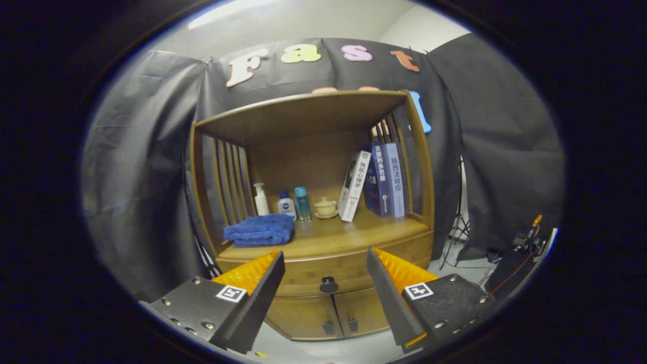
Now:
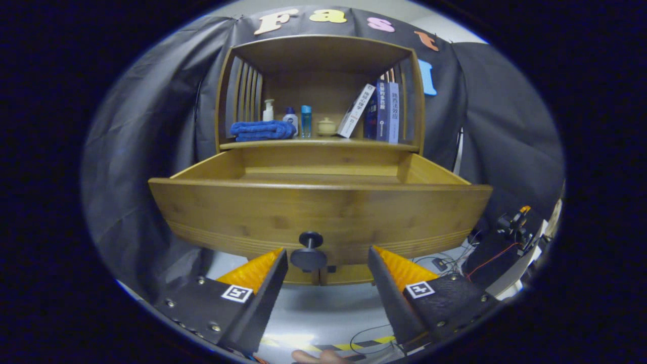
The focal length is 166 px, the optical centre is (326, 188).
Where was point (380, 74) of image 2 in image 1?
[371, 126]
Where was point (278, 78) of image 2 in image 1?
[262, 150]
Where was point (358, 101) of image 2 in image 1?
[355, 175]
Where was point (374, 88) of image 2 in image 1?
[369, 155]
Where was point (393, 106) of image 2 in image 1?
[394, 176]
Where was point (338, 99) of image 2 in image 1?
[331, 165]
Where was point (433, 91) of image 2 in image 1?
[428, 126]
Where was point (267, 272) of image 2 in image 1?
on the gripper
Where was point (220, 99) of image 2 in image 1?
[200, 206]
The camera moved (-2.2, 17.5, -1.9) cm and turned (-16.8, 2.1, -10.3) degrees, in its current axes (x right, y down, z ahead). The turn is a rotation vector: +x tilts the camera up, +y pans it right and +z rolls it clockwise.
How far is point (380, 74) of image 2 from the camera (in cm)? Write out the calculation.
Same point in image 1: (371, 126)
Lens distortion: too large to triangulate
Depth ~ 54.0 cm
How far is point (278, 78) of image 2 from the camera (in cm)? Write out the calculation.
Same point in image 1: (262, 150)
Lens distortion: too large to triangulate
Depth ~ 56.8 cm
